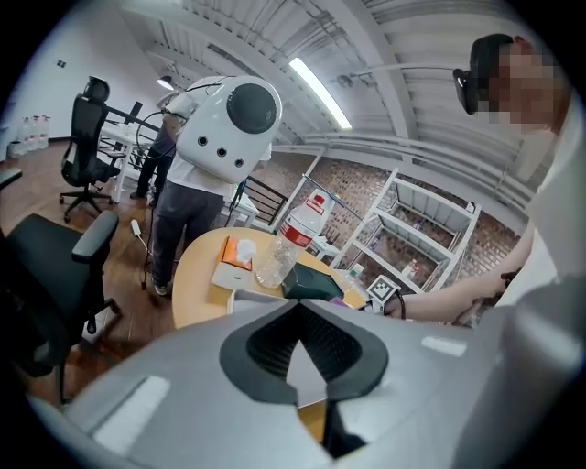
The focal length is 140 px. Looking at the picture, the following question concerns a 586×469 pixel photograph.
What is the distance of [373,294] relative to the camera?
333 millimetres

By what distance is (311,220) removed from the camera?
0.409 m

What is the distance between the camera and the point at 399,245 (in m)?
1.644

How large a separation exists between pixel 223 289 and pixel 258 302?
9.8 centimetres

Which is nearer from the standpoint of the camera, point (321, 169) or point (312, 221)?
point (312, 221)

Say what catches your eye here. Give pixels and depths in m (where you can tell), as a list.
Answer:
- brick wall (348, 179): 2.646 m
- strip light (318, 92)

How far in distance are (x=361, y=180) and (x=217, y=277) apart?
2784mm

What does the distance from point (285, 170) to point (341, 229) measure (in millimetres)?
2745

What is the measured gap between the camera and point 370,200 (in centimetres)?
219.1

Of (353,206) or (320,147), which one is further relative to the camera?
(320,147)

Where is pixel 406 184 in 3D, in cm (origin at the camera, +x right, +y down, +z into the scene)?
(120.4, -52.9, 123.6)

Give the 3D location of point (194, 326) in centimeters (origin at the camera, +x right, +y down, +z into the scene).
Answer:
(-5.6, 5.2, 5.8)

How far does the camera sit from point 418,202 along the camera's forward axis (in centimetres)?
132.5

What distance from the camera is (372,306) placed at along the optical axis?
1.074 feet

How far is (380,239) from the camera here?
6.041ft

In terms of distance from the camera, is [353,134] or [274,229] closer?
[353,134]

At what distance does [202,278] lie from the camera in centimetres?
30.7

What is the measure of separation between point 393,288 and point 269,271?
0.373 metres
